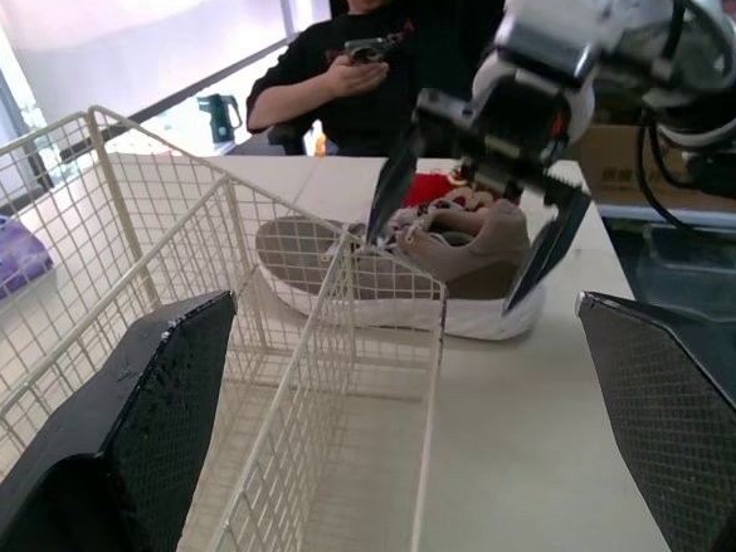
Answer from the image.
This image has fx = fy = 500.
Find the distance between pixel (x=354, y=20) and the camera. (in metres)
1.160m
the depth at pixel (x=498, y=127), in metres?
0.246m
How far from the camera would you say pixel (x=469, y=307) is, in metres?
0.414m
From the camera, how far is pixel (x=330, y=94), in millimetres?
1069mm
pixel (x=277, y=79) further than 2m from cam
Nope
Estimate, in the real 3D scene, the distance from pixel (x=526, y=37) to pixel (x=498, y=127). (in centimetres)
4.2cm
